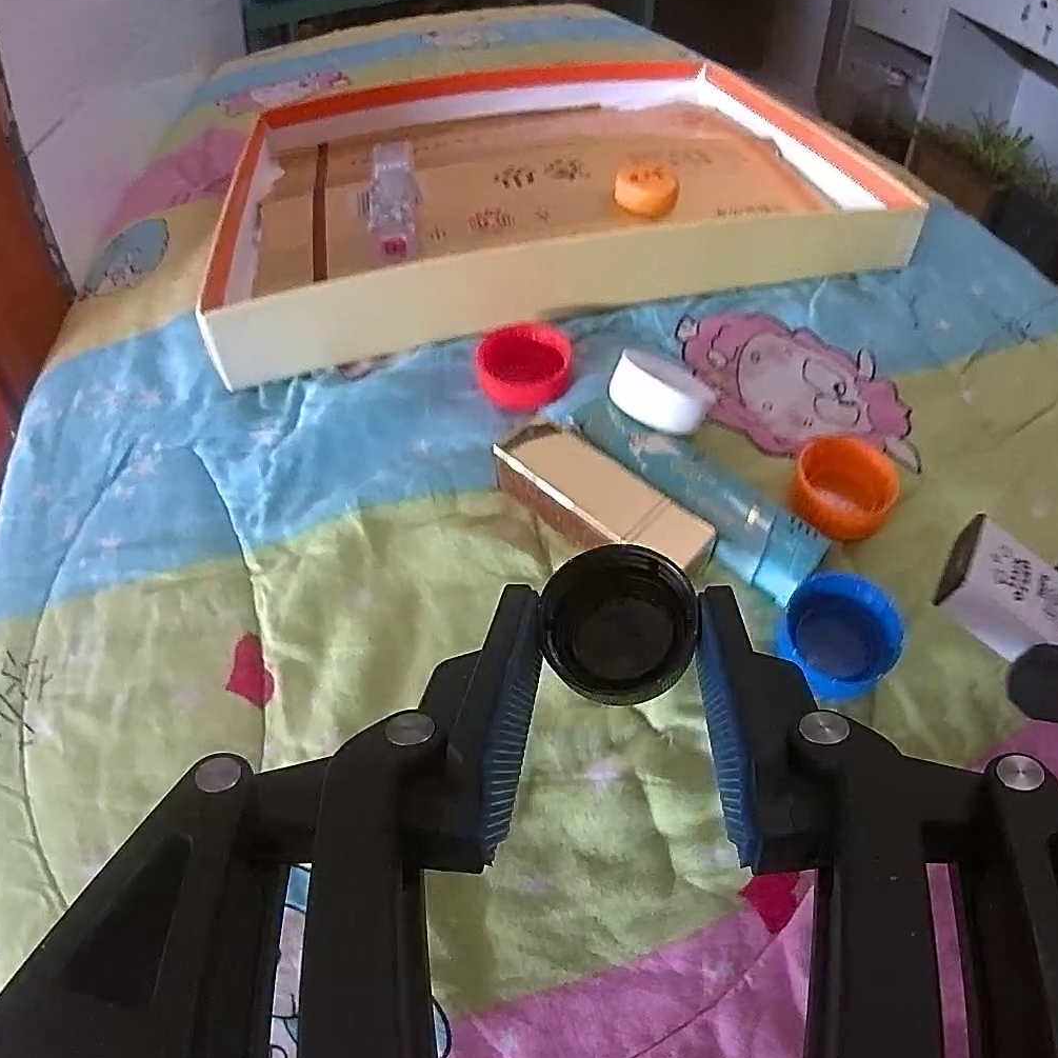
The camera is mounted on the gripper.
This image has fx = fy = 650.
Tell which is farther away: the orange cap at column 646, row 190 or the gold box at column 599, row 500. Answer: The orange cap, it's more distant.
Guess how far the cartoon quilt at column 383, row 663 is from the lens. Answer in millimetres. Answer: It's roughly 141 mm from the lens.
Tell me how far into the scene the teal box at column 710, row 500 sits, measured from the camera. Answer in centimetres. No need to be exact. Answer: Depth: 17 cm.
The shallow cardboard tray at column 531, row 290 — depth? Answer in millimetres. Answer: Looks like 219 mm.
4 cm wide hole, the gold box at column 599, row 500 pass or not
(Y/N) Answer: Y
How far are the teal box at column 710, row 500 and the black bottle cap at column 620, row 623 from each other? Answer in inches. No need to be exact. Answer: Close to 2 in.
